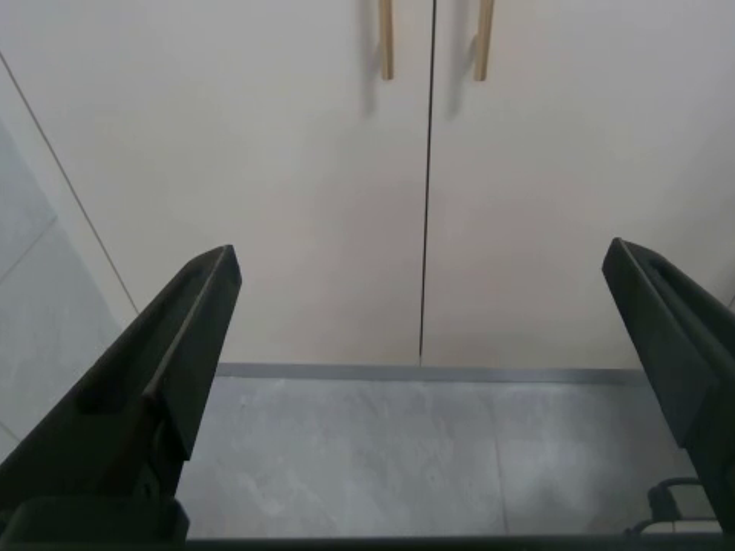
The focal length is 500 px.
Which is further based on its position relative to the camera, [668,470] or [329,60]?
[668,470]

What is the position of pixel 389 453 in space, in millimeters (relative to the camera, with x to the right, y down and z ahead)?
(33, 277, 769)

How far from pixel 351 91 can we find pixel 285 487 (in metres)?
0.57

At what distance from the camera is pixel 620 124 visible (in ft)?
1.48

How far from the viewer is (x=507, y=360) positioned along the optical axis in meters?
0.71

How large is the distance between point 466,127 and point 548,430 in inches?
20.93

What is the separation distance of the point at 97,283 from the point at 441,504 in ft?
1.83

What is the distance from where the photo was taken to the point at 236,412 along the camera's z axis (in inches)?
32.83

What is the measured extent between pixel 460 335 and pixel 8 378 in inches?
20.46

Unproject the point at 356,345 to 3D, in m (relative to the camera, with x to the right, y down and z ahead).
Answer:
(-0.017, 0.099, 0.708)

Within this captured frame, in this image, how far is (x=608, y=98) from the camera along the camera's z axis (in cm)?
43.5

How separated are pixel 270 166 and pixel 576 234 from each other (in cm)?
33.7

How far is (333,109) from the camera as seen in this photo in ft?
1.52

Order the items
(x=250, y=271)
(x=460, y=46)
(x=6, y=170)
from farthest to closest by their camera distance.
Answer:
(x=250, y=271)
(x=6, y=170)
(x=460, y=46)

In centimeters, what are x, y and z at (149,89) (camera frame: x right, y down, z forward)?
(-19.9, -16.9, 46.3)

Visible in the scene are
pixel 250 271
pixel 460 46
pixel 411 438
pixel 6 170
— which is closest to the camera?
pixel 460 46

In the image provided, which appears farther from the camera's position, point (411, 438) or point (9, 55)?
point (411, 438)

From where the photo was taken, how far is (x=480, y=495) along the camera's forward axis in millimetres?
713

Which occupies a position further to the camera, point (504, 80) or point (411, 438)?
point (411, 438)

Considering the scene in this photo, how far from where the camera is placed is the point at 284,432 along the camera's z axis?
805 millimetres

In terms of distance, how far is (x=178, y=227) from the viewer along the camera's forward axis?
577 millimetres

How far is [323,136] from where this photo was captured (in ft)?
1.58

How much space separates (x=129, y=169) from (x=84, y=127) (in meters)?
0.05
